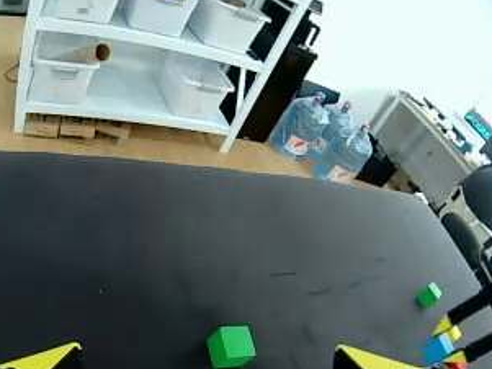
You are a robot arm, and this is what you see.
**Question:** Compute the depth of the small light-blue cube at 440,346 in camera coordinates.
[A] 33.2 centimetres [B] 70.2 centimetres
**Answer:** [A]

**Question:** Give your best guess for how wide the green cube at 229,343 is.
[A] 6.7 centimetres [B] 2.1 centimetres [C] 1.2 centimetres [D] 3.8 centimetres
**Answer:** [D]

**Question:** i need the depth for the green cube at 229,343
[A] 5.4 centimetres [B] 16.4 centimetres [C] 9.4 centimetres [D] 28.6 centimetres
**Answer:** [D]

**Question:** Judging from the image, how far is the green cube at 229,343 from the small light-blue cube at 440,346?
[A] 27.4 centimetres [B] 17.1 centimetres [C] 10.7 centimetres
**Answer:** [A]

